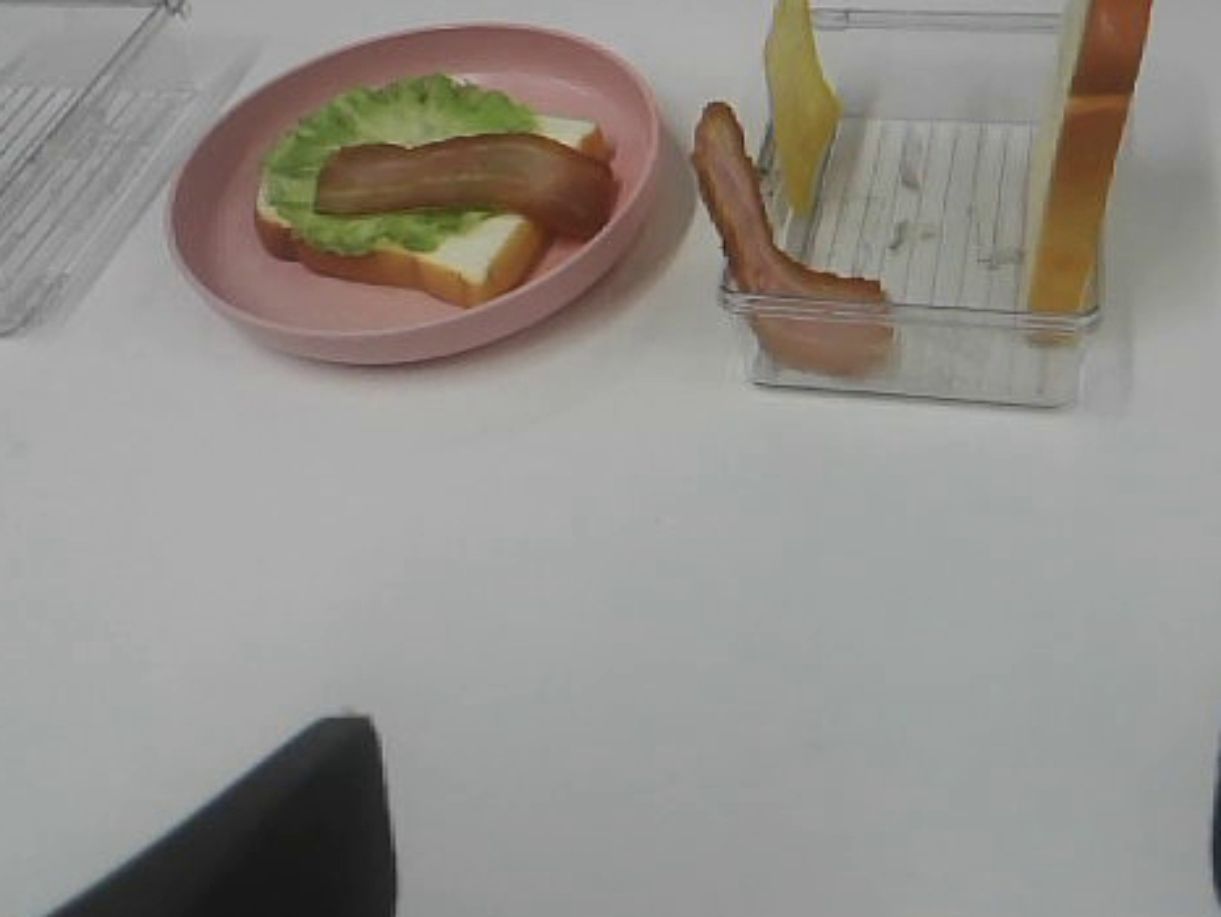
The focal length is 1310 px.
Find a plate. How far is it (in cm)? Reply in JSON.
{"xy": [305, 313], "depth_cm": 52.8}
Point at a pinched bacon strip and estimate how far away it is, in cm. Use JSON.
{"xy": [527, 174], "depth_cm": 53.5}
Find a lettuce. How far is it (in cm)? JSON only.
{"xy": [423, 108], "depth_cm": 58.1}
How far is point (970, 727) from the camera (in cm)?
39.3
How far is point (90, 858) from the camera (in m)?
0.386
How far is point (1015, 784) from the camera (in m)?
0.380
